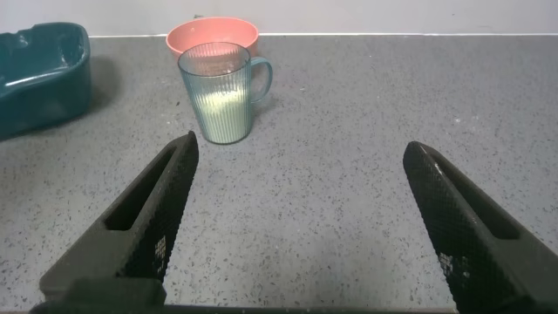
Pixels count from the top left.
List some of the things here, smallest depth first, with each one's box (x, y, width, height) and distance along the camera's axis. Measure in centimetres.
- clear ribbed glass mug: [178, 42, 95, 102], 30.8 cm
- teal plastic container: [0, 23, 92, 116], 47.9 cm
- pink bowl: [166, 17, 93, 42], 49.7 cm

